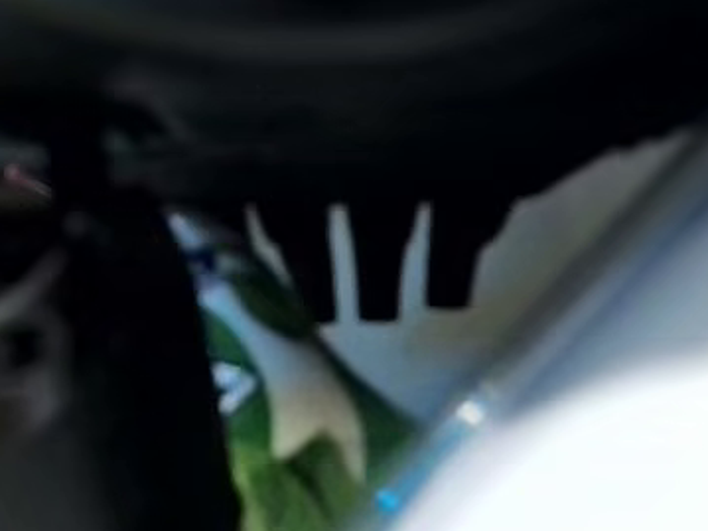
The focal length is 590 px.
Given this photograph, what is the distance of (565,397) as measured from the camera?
0.07 m

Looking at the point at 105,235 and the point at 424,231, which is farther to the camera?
the point at 424,231

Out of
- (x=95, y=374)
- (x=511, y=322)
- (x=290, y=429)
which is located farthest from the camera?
(x=511, y=322)

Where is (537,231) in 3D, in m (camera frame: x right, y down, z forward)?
(0.042, -0.007, 0.136)

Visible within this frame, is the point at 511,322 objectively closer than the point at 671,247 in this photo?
No

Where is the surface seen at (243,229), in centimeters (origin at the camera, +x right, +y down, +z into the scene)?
(-1.6, -0.5, 8.5)

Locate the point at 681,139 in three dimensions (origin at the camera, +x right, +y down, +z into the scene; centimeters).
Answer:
(3.7, -1.4, 6.8)

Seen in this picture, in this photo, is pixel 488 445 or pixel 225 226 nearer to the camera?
pixel 488 445

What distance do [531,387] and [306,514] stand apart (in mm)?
32

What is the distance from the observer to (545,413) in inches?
2.56

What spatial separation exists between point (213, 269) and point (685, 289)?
0.06 metres

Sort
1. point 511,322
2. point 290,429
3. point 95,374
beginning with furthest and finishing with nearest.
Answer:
point 511,322 → point 290,429 → point 95,374

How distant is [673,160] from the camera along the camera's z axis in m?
0.07

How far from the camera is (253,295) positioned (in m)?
0.08

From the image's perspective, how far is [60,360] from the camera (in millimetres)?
49

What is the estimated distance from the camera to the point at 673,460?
0.221 feet

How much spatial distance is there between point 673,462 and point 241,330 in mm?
55

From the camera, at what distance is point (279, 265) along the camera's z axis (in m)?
0.09

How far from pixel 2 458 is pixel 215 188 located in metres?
0.03

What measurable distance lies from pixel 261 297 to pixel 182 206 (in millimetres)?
20

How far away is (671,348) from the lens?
0.239 feet

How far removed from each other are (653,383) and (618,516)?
0.65 inches

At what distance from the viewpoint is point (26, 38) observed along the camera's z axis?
48 mm
